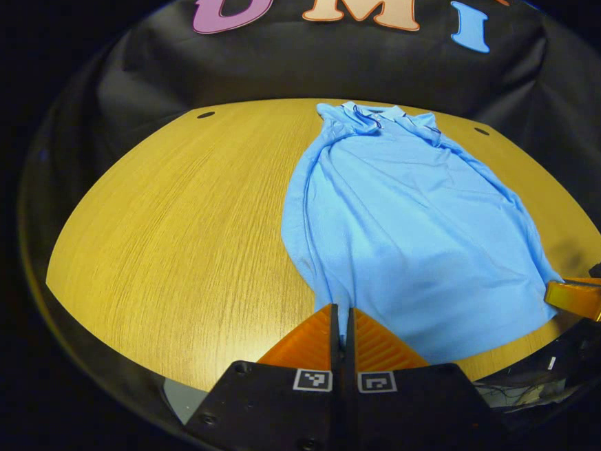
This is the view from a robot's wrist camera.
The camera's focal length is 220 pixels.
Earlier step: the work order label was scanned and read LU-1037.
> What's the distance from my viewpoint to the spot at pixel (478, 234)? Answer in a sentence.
The spot at pixel (478, 234) has a depth from the camera of 173 mm.
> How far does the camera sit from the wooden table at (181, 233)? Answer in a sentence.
By my estimate, the wooden table at (181, 233) is 208 mm from the camera.
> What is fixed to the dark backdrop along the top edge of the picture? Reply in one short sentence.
They are large coloured letters.
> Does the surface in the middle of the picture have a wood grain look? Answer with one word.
Yes
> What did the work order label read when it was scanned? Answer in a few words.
It read LU-1037.
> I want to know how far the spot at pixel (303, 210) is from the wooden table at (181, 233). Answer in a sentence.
Taking depth into account, the spot at pixel (303, 210) and the wooden table at (181, 233) are 133 mm apart.
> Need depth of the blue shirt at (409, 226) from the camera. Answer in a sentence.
Relative to the camera, the blue shirt at (409, 226) sits at a depth of 191 mm.
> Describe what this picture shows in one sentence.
A light blue garment lies spread on a wooden table in front of a black backdrop with coloured letters, with orange-tipped gripper fingers at the bottom and another orange gripper part at the right edge.
